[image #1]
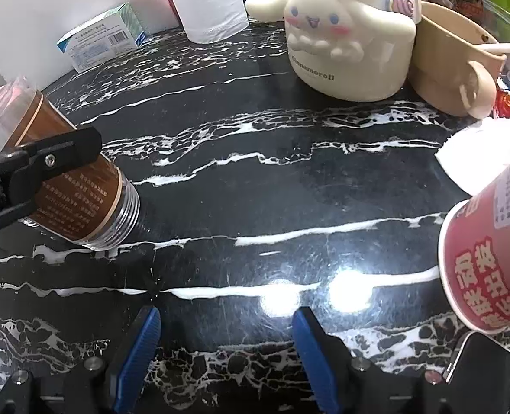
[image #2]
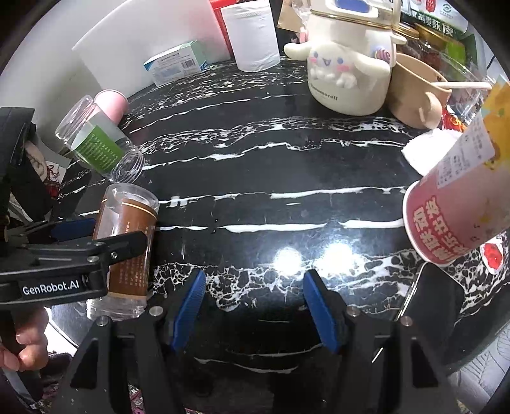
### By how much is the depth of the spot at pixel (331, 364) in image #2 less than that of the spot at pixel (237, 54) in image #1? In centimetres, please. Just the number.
13.9

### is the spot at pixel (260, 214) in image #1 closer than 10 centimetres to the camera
No.

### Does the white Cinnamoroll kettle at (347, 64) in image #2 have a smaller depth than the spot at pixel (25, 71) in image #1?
Yes.

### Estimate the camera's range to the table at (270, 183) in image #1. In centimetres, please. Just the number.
17.2

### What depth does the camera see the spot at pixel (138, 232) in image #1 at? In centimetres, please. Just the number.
17.1

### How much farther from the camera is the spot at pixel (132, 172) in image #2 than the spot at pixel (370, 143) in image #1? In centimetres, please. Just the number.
4.0

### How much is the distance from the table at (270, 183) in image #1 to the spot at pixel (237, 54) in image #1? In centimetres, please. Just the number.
17.1

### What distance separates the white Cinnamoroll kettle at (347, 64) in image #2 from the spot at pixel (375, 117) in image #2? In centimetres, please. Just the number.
10.5

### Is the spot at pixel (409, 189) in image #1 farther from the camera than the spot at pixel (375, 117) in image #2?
No.

